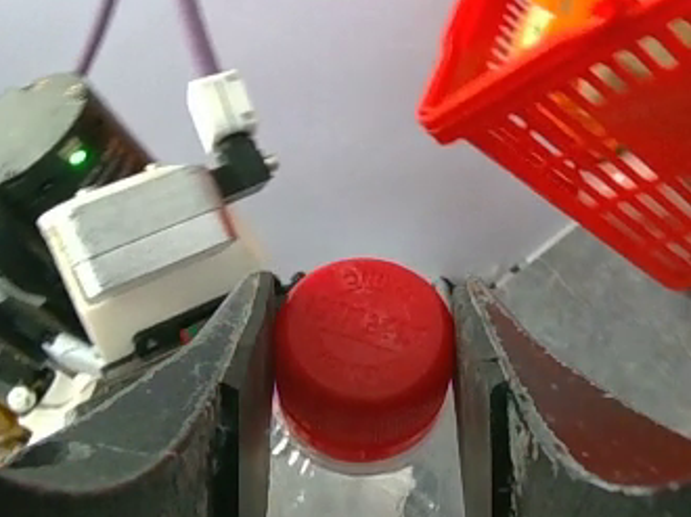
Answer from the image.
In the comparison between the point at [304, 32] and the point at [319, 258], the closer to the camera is the point at [304, 32].
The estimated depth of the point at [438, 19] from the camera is 740 mm.
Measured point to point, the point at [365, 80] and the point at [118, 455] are 721 mm apart.
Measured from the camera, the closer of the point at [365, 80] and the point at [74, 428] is the point at [74, 428].
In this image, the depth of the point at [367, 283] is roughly 138 mm.
